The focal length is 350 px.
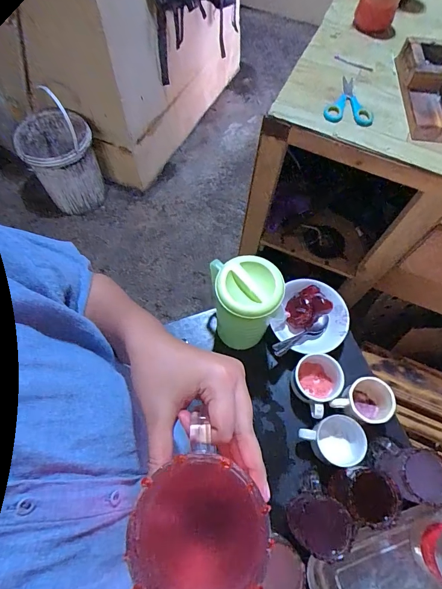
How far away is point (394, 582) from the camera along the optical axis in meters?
0.57

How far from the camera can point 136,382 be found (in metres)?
0.27

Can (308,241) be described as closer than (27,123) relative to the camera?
Yes

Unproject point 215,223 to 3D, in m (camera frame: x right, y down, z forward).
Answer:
(-0.026, -0.367, 1.778)

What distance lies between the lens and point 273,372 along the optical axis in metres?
0.69

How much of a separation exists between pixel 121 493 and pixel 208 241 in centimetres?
153.7

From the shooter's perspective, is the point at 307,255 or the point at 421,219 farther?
the point at 307,255

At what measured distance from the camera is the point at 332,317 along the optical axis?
70.7 centimetres

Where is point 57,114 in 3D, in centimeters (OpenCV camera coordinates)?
(-76.9, -84.8, 162.6)

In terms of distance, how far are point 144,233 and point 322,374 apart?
133.1cm

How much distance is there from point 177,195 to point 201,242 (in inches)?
13.04

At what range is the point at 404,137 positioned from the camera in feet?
1.83

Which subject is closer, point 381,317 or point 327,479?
point 327,479

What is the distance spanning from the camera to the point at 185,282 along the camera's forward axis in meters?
1.69

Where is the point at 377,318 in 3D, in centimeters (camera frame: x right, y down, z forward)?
(44.2, 6.7, 97.8)

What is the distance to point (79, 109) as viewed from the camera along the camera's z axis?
1.57 metres

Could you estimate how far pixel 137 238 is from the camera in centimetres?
177.0

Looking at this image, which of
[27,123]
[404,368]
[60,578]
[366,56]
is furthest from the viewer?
[27,123]

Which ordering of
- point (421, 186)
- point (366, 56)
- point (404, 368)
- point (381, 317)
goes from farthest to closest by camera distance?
point (381, 317) > point (404, 368) > point (366, 56) > point (421, 186)

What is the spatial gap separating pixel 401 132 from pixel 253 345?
0.46 metres

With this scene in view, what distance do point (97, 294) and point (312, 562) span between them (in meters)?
0.52

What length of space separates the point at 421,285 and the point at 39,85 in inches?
65.52

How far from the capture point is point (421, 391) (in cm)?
80.6
